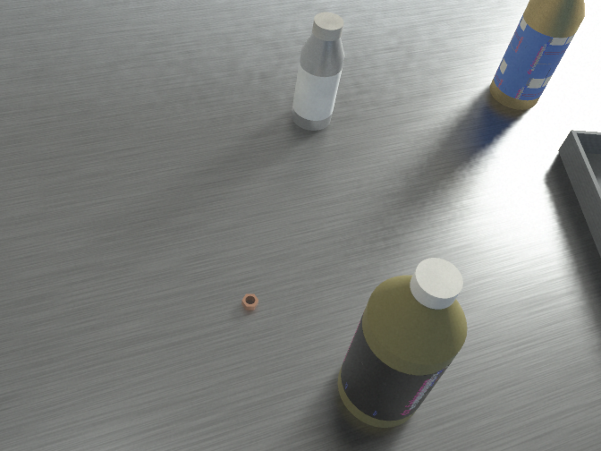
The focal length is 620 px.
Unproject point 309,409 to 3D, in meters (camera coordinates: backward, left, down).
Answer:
(-0.495, -0.007, 0.147)

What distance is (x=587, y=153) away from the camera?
72.5 centimetres

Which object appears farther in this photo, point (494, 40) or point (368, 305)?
point (494, 40)

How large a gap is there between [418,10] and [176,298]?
56.8 centimetres

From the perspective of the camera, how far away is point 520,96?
0.749m

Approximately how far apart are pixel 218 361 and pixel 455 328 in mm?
203

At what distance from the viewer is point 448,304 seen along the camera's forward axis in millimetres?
386

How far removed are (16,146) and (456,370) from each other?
1.583 ft

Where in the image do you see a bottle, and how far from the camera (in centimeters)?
(318, 73), 63.4 centimeters

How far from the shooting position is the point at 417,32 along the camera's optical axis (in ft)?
2.759

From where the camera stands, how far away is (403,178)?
2.190 feet

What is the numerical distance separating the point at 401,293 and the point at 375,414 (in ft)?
0.407

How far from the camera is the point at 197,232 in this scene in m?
0.588

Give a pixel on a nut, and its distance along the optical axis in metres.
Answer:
(251, 298), 0.547 metres

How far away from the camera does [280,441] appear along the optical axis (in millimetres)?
475

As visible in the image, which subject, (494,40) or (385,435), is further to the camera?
(494,40)

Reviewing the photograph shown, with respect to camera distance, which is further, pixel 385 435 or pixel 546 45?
pixel 546 45

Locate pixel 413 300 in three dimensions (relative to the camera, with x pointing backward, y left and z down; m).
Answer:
(-0.396, -0.072, 0.048)

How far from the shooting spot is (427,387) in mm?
442
